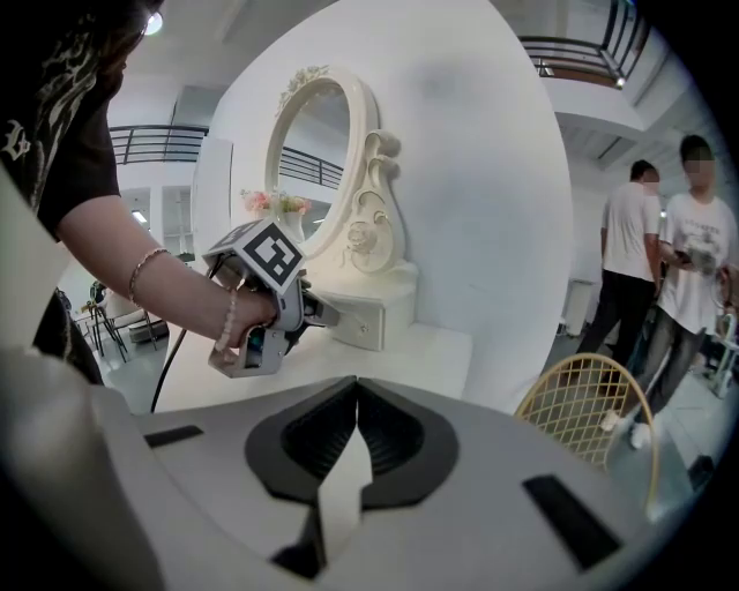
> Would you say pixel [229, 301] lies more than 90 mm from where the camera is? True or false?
true
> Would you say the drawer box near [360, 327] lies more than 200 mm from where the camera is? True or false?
true
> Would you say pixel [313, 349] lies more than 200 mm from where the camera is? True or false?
true
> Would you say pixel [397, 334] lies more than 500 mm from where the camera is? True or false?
false
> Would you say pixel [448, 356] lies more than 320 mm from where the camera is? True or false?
false
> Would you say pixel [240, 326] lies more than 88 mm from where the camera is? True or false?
true
